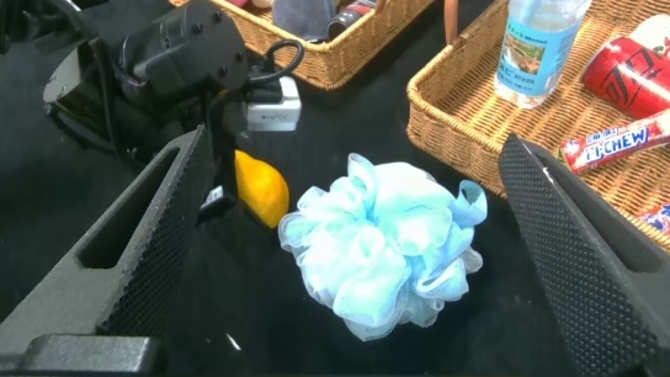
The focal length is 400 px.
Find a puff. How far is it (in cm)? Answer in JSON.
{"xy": [383, 247], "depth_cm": 28.0}
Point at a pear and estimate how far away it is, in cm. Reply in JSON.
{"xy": [259, 187], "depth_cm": 37.0}
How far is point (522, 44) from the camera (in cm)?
37.4
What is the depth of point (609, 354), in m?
0.08
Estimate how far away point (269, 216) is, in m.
0.38
